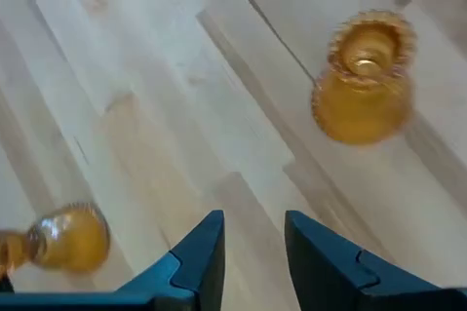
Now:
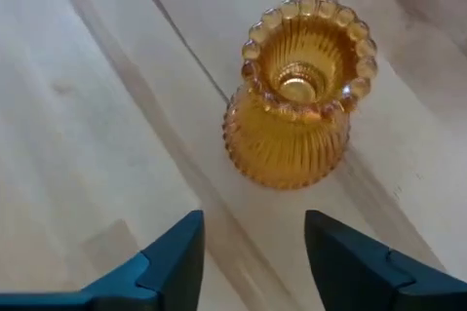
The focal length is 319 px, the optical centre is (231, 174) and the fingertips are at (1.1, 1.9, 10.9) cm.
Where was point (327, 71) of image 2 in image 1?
[385, 54]
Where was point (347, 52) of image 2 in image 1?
[396, 41]
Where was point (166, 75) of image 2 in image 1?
[268, 66]
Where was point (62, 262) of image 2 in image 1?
[198, 201]
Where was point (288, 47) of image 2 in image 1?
[358, 41]
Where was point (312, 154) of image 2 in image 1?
[379, 114]
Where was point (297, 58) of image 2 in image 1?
[365, 47]
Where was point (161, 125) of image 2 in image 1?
[264, 103]
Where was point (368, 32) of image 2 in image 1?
[409, 28]
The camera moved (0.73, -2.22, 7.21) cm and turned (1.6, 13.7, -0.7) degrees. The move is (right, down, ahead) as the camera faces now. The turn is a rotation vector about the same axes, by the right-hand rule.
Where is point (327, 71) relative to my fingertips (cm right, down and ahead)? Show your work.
In image 1: (385, 54)
Lens distortion: small, but the shift is too small to rely on once the turn is undone
Depth by eye ≈ 9.5 cm
Right of the camera = (x - centre x) · depth / focal length = (327 - 231) · 9.5 / 319 = 2.9 cm
Down from the camera = (y - centre y) · depth / focal length = (71 - 174) · 9.5 / 319 = -3.1 cm
Offset = (right, down, depth) - fingertips = (2.9, -3.1, 9.5) - (1.1, 1.9, 10.9) = (1.8, -5.0, -1.4) cm
Is that point where the fingertips would close? no
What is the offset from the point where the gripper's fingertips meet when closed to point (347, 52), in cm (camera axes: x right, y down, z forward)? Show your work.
In image 1: (396, 41)
Lens distortion: small
Without the rotation = (396, 41) rotated by (-1.6, -13.7, 0.7) degrees = (309, 64)
Shift in x = 309 - 347 = -38 px
Pixels from centre = 309 - 231 = 78 px
Depth = (focal length · move right - pixels from centre · move ahead) / shift = (319 · 0.73 - 78 · 7.21) / (-38) = (232.87 - 562.38) / (-38) = -329.51 / (-38) = 8.7 cm
Right of the camera = (x - centre x) · depth / focal length = (347 - 231) · 8.7 / 319 = 3.2 cm
Down from the camera = (y - centre y) · depth / focal length = (52 - 174) · 8.7 / 319 = -3.3 cm
Offset = (right, down, depth) - fingertips = (3.2, -3.3, 8.7) - (1.1, 1.9, 10.9) = (2.1, -5.2, -2.2) cm
Is that point where the fingertips would close? no
